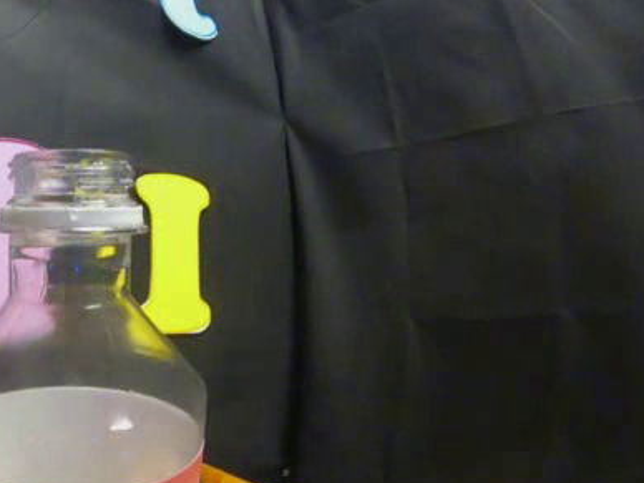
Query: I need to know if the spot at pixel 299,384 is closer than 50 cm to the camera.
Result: no
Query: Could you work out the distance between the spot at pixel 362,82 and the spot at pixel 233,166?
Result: approximately 41.6 cm
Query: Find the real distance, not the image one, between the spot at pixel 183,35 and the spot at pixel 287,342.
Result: approximately 74.3 cm
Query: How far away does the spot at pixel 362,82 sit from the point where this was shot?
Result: approximately 121.9 cm
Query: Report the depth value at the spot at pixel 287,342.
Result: approximately 108.8 cm
